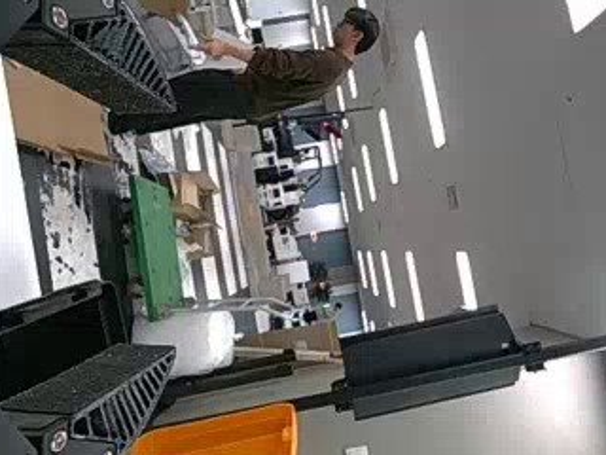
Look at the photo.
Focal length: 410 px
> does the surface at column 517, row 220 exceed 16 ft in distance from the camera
No
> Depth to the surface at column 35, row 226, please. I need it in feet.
Close to 5.8 ft.
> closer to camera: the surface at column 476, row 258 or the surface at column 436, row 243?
The surface at column 476, row 258 is closer to the camera.
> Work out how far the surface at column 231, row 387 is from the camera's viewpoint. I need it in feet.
Somewhere near 8.3 ft.
